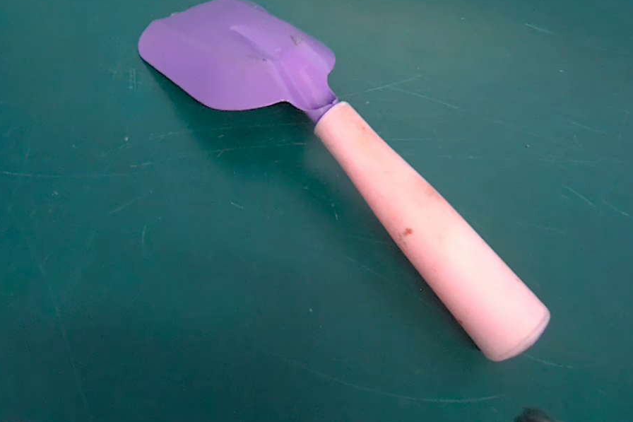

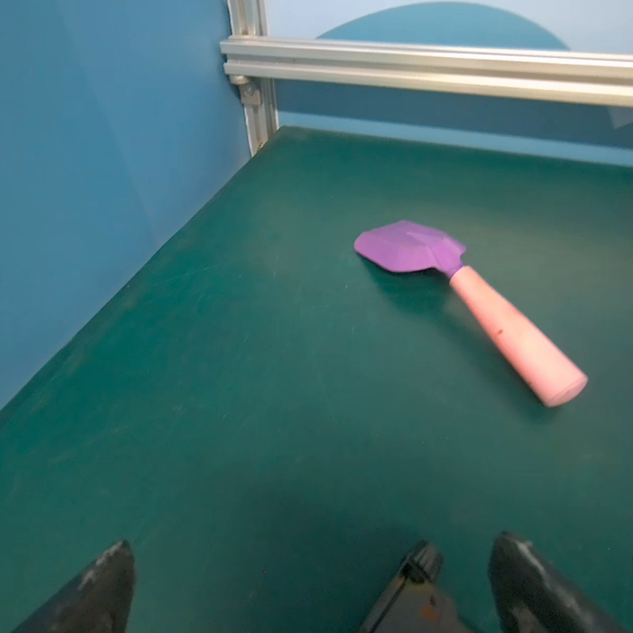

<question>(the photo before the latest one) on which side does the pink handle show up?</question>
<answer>Right.</answer>
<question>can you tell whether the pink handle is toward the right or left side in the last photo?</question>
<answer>Right.</answer>
